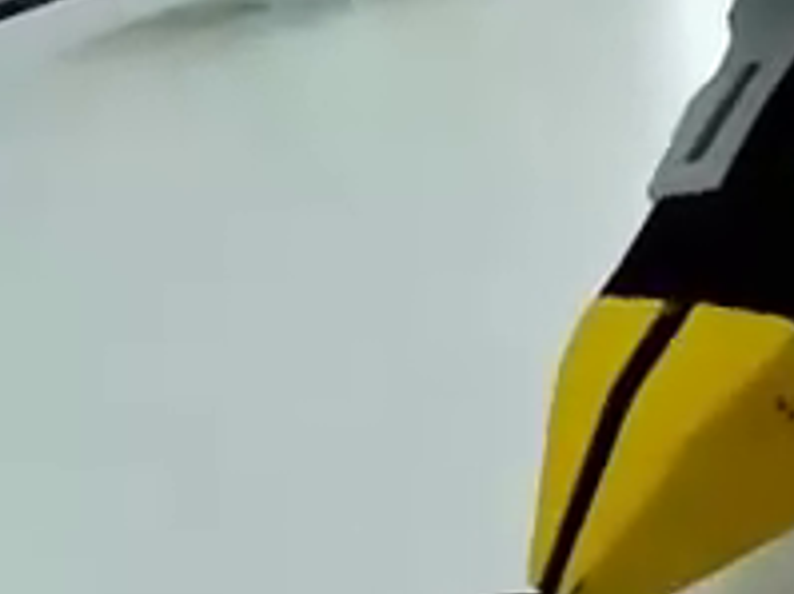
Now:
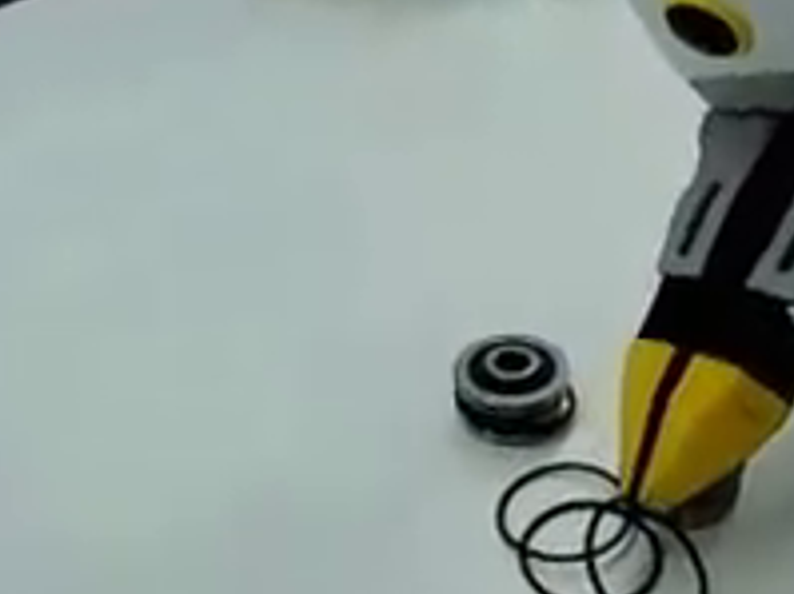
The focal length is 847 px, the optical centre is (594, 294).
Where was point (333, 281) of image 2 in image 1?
[144, 493]
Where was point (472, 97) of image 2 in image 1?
[320, 146]
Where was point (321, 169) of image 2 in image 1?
[112, 284]
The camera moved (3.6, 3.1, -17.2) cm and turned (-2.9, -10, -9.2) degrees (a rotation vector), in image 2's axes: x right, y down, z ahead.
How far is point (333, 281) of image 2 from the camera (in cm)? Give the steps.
Match in image 1: (144, 493)
Lens distortion: too large to triangulate
Depth by eye ≈ 37.9 cm
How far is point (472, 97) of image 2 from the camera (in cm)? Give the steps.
Match in image 1: (320, 146)
Lens distortion: too large to triangulate
Depth by eye ≈ 58.2 cm
